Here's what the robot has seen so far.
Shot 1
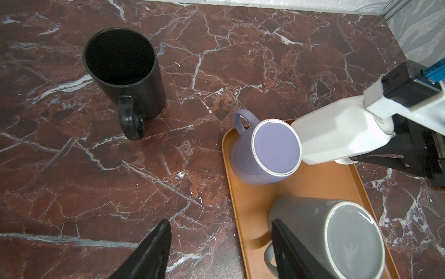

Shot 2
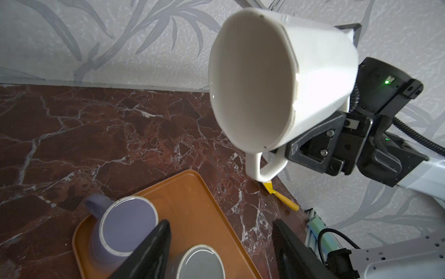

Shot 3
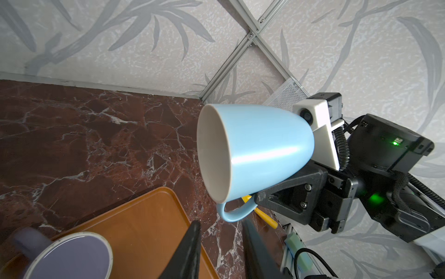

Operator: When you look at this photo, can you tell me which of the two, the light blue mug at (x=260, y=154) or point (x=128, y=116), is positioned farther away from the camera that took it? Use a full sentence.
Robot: Checking the light blue mug at (x=260, y=154) against point (x=128, y=116), the farther from the camera turns out to be point (x=128, y=116).
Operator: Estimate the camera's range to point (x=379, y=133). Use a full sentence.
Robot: From where the picture was taken, point (x=379, y=133) is about 0.196 m away.
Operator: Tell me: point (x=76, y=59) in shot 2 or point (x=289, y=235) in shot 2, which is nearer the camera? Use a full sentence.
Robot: Looking at point (x=76, y=59) in shot 2 and point (x=289, y=235) in shot 2, the camera sits closer to point (x=289, y=235) in shot 2.
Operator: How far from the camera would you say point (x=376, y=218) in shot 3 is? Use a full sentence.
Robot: The distance between the lens and point (x=376, y=218) in shot 3 is 0.224 m.
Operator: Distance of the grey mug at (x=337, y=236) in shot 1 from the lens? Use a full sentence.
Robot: From the look of it, the grey mug at (x=337, y=236) in shot 1 is 0.164 m from the camera.
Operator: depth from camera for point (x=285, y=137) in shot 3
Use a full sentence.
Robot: From the look of it, point (x=285, y=137) in shot 3 is 0.132 m from the camera.
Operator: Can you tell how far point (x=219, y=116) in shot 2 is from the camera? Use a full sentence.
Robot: The distance between the lens and point (x=219, y=116) in shot 2 is 0.122 m.
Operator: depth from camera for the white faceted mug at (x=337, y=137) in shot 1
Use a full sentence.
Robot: From the look of it, the white faceted mug at (x=337, y=137) in shot 1 is 0.206 m from the camera.
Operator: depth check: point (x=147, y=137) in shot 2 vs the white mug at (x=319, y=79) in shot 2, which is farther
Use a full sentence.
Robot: Depth comparison of point (x=147, y=137) in shot 2 and the white mug at (x=319, y=79) in shot 2: the farther is point (x=147, y=137) in shot 2.
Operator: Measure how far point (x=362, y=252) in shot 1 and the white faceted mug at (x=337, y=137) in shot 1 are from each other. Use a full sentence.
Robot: Taking depth into account, point (x=362, y=252) in shot 1 and the white faceted mug at (x=337, y=137) in shot 1 are 0.122 m apart.
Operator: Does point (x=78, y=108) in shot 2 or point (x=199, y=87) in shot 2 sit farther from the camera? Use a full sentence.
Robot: Of the pair point (x=78, y=108) in shot 2 and point (x=199, y=87) in shot 2, the one farther out is point (x=199, y=87) in shot 2.
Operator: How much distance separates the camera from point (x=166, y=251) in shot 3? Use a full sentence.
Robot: The distance between the lens and point (x=166, y=251) in shot 3 is 0.321 m.
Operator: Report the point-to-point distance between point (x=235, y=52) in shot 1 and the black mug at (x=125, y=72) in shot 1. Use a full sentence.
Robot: The Euclidean distance from point (x=235, y=52) in shot 1 to the black mug at (x=125, y=72) in shot 1 measures 0.226 m.
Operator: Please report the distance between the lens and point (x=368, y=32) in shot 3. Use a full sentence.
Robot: Point (x=368, y=32) in shot 3 is at a depth of 0.512 m.
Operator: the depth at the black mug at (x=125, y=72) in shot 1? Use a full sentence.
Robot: From the look of it, the black mug at (x=125, y=72) in shot 1 is 0.254 m from the camera.
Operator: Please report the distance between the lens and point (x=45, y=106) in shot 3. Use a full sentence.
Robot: The depth of point (x=45, y=106) in shot 3 is 0.319 m.
